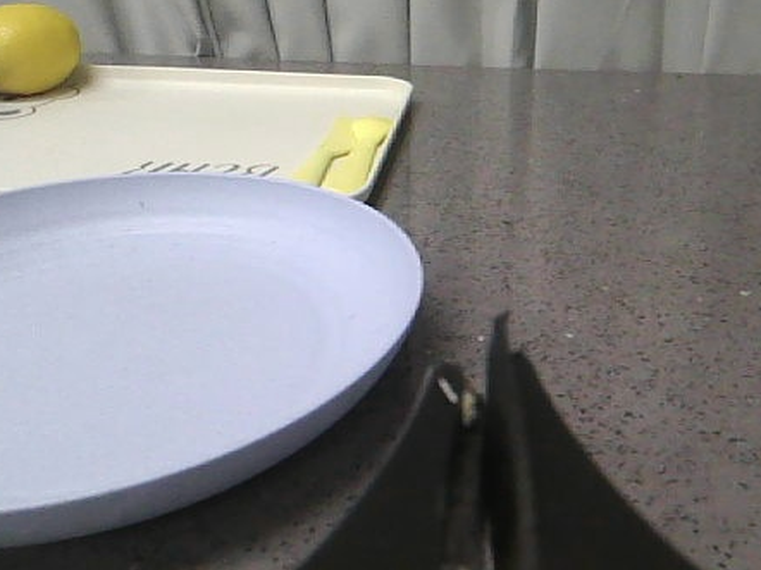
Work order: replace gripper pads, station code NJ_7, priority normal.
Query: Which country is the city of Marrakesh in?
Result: Marrakesh is in Morocco.
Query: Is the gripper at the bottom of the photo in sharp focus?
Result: No, the dark gripper at the bottom looks blurry.
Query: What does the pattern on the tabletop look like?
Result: The tabletop is brownish grey with small dark and light speckles.
Query: Ignoring left-right and up-down, how far ahead of the fingers along the gripper's pointing direction is the plate at (129, 334)?
Result: About 7 inches along the axis.
Query: Must the end effector translate rightward to align with the plate at (129, 334)? Return a boolean.
Result: False
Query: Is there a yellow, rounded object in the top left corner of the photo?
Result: Yes, there is.
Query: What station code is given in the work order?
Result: NJ_7
